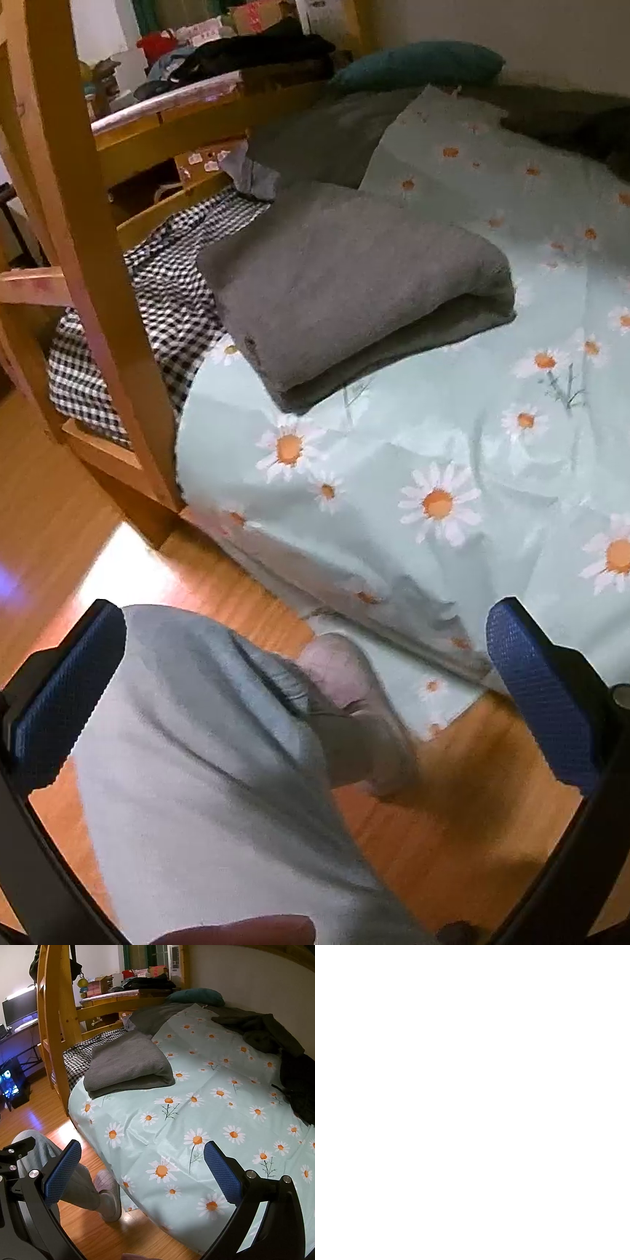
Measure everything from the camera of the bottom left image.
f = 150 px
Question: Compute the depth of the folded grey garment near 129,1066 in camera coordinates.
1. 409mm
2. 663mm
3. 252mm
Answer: 1

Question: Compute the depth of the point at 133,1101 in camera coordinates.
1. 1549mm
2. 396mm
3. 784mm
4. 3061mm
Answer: 2

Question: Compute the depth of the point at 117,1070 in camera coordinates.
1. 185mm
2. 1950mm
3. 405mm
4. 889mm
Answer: 3

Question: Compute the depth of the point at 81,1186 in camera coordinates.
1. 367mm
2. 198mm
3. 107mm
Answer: 1

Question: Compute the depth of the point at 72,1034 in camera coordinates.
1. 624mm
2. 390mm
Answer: 1

